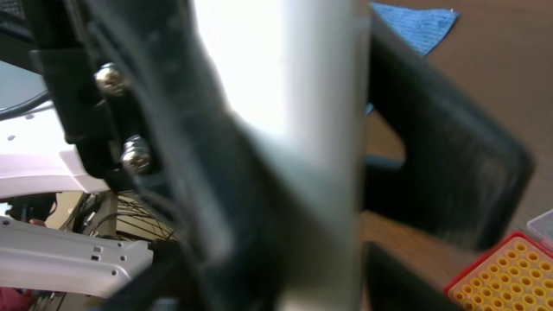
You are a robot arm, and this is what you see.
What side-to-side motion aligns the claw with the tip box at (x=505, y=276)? 18.6 cm to the right
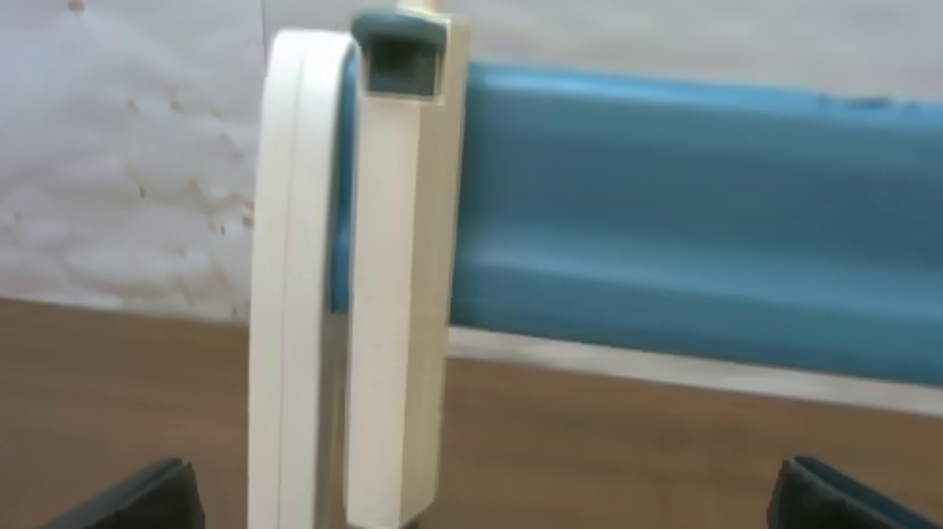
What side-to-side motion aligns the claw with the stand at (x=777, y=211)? 7.4 cm to the right
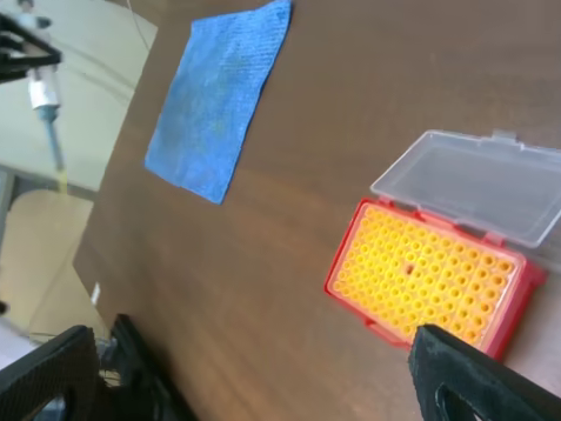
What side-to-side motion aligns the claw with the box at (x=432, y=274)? 11.7 cm to the right
